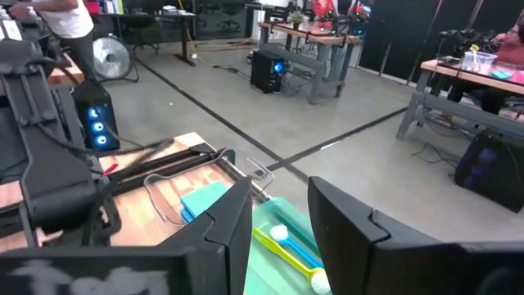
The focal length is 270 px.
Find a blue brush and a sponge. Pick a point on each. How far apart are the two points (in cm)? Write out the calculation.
Blue brush: pixel (279, 233), depth ~ 56.5 cm
Sponge: pixel (197, 201), depth ~ 57.4 cm
Difference in the image plane ~ 18.8 cm
Depth difference = 57.4 - 56.5 = 0.9 cm
Total distance = sqrt(difference in the image plane**2 + depth difference**2) = sqrt(18.8**2 + 0.9**2) = 18.8 cm
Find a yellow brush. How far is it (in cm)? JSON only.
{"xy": [315, 274], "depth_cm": 48.8}
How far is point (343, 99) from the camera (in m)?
3.875
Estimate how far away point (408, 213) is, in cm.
193.6
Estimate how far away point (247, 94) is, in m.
3.694
